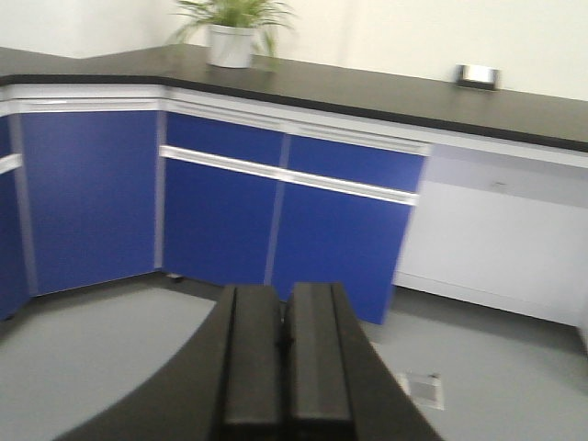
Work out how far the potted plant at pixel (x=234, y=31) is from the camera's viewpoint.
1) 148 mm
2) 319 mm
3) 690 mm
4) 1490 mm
4) 1490 mm
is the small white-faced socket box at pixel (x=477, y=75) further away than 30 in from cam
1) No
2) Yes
2) Yes
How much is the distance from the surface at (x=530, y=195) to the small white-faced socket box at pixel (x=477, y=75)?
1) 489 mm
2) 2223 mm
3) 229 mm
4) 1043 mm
1) 489 mm
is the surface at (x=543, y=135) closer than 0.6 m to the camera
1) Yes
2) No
2) No
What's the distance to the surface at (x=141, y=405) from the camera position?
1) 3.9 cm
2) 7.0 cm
2) 7.0 cm
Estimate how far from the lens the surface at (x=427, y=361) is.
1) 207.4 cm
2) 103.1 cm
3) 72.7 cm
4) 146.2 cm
4) 146.2 cm
